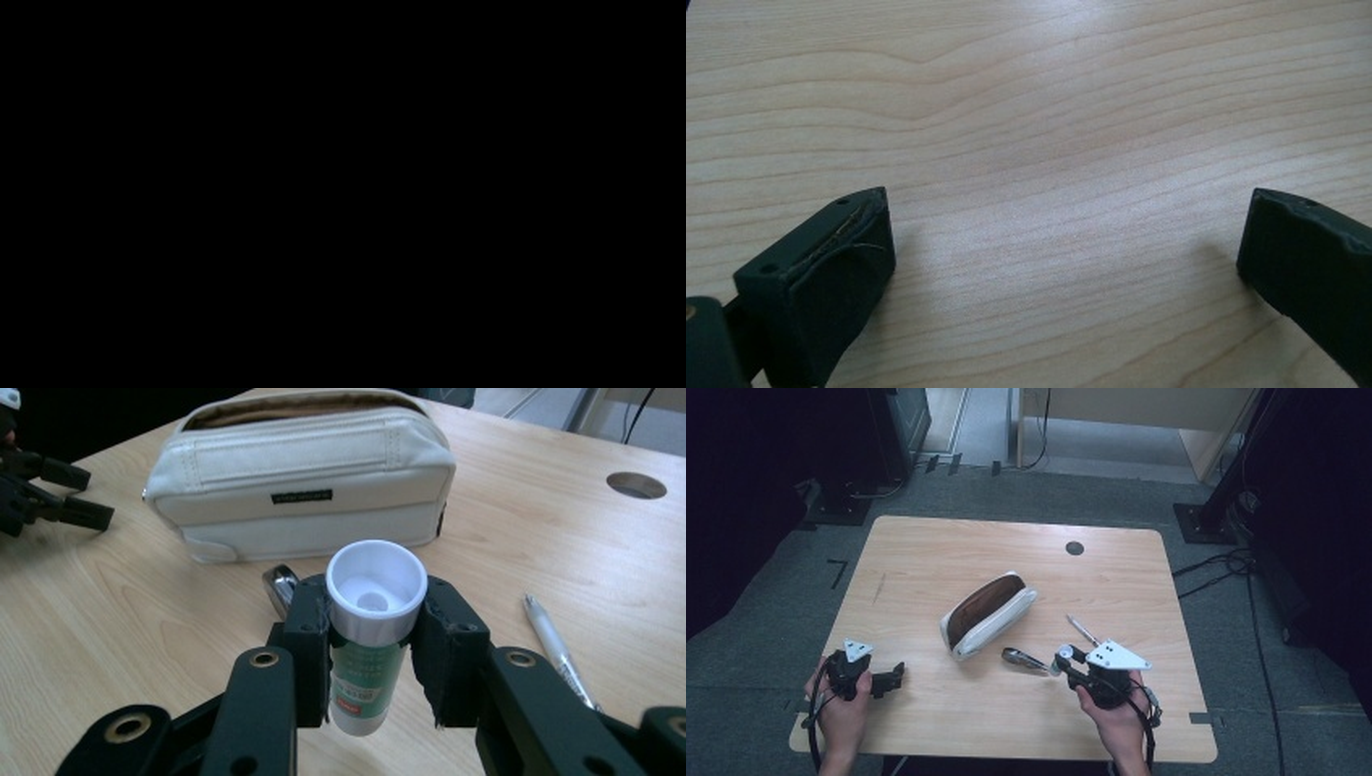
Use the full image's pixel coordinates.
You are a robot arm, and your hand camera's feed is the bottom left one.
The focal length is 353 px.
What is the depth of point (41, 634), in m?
0.256
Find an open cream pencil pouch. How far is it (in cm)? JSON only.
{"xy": [309, 486], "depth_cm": 22.0}
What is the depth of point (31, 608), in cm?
27.4
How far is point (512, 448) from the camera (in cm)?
40.4
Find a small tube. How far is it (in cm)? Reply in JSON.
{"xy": [373, 631], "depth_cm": 8.6}
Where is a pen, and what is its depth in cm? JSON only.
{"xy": [555, 641], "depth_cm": 21.9}
